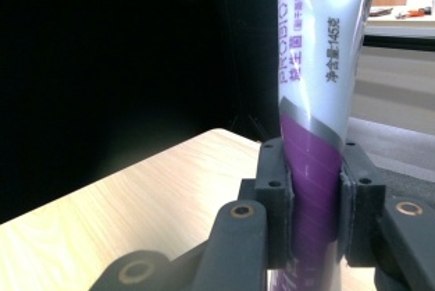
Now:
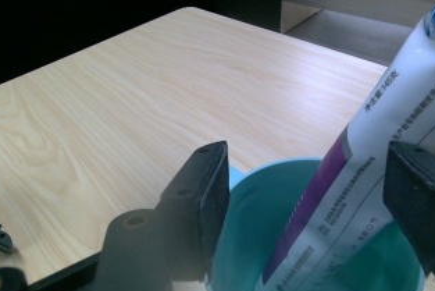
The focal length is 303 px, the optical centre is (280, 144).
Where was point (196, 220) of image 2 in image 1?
on the gripper
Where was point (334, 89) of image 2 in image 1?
hidden
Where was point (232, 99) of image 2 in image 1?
hidden
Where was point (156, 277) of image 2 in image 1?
on the gripper
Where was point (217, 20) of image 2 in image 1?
[244, 143]
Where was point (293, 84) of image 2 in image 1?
hidden
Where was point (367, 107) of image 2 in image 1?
moved
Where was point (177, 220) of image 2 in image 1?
on the gripper
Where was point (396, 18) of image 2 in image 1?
[405, 123]
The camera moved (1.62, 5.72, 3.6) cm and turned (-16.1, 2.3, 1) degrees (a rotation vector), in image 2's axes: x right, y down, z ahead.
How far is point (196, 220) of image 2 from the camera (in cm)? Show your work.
Match in image 1: it moves with the camera, so can't triangulate
Estimated depth ~ 7.0 cm
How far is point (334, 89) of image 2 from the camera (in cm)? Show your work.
Match in image 1: hidden, so can't triangulate
Estimated depth ~ 36.3 cm
